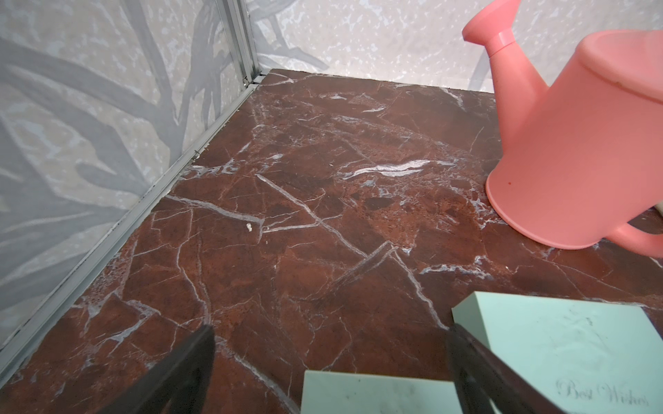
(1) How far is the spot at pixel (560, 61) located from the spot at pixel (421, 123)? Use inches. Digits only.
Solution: 9.0
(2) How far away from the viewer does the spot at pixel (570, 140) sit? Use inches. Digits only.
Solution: 5.9
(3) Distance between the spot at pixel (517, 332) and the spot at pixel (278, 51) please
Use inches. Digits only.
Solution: 18.6
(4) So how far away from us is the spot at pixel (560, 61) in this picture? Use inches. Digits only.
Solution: 12.9
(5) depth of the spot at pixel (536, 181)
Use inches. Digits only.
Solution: 7.0
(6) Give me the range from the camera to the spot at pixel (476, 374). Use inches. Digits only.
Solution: 3.0
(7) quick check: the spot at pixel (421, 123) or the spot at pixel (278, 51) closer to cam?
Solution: spot at pixel (421, 123)
